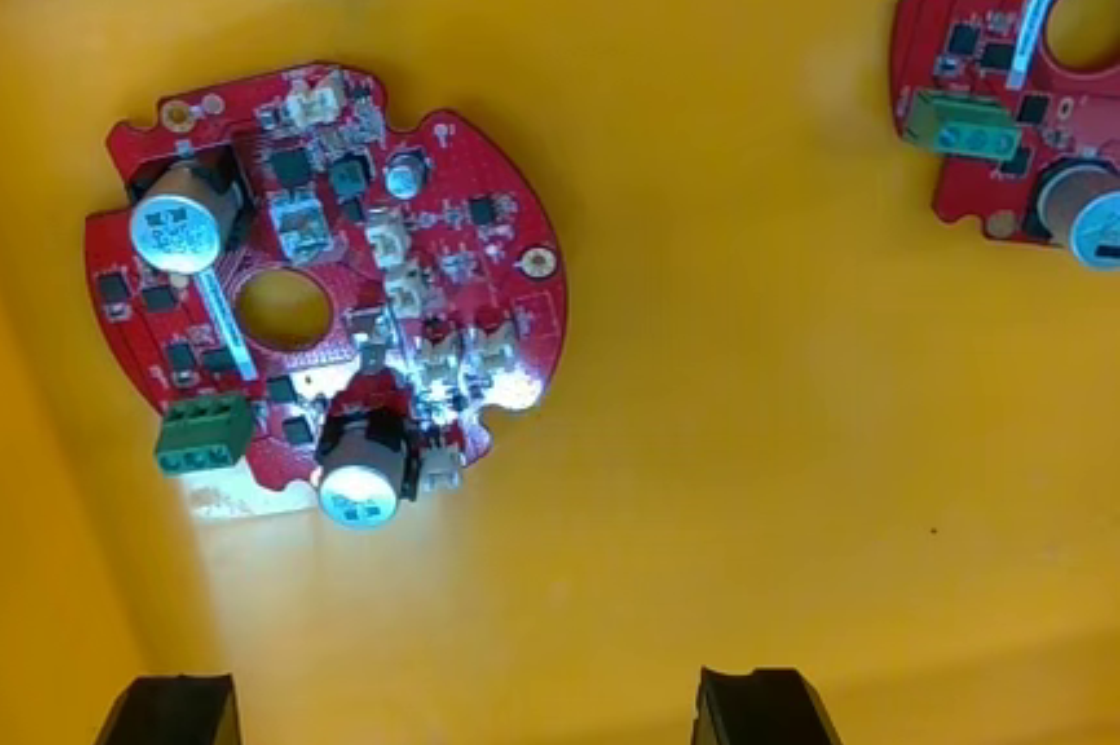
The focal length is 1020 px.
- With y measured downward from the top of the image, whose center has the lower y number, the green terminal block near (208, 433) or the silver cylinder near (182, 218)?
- the silver cylinder
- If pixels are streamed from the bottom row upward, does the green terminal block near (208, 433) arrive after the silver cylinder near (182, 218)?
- no
